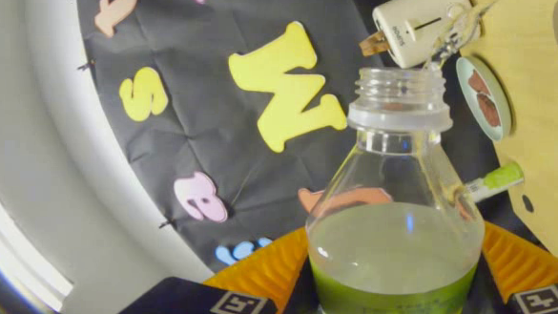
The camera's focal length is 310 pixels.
Operator: Tell me which of pixel 433,268 and pixel 255,214 sits nearer to the lens. Reply in plain English.
Robot: I'd say pixel 433,268.
Operator: Tell me which of pixel 383,12 and pixel 236,212 sits nearer to the lens. Reply in plain English.
Robot: I'd say pixel 383,12.
Operator: Tell me which of pixel 244,227 and pixel 405,47 sits nearer to the lens. Reply in plain English.
Robot: I'd say pixel 405,47.
Operator: Please tell me the depth of pixel 340,191 as seen from the camera. Reply in plain English.
Robot: 105 millimeters.
